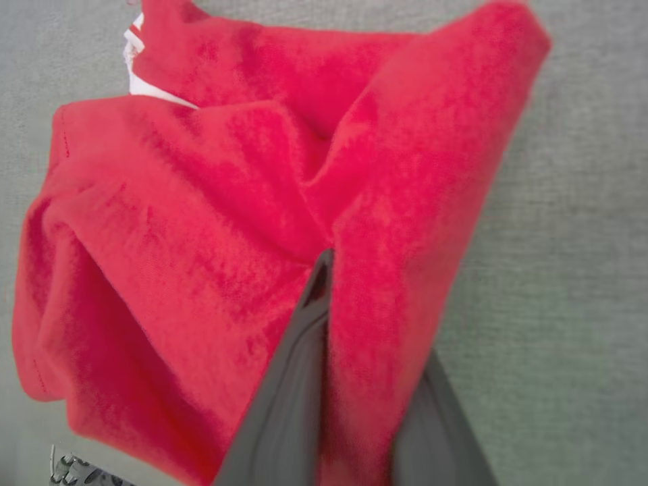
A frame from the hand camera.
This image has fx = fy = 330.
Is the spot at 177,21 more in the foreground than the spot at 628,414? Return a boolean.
False
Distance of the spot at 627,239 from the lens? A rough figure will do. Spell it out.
Nine centimetres.
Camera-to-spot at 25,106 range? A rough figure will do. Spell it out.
Twenty-two centimetres.
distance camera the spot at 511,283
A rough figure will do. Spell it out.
Eleven centimetres.
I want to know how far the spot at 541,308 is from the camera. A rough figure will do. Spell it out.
Ten centimetres.
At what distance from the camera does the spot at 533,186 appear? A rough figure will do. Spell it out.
Ten centimetres.
